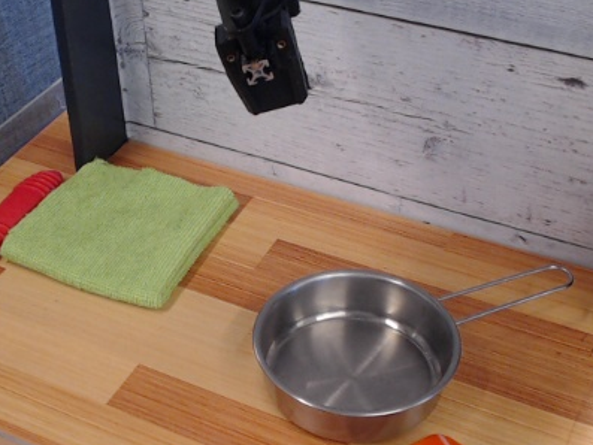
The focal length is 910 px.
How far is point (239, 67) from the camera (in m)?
0.36
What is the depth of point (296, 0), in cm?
42.1
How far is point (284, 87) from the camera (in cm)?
38.7
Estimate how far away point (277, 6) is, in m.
0.42
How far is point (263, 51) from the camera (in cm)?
35.1
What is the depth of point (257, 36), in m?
0.35
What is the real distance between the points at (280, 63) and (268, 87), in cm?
2.3
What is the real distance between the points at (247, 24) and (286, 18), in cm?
2.8
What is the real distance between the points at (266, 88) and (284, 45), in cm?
3.3
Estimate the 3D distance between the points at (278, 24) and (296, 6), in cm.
8.1
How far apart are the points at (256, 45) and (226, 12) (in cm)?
1.7
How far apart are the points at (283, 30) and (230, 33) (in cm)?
2.4
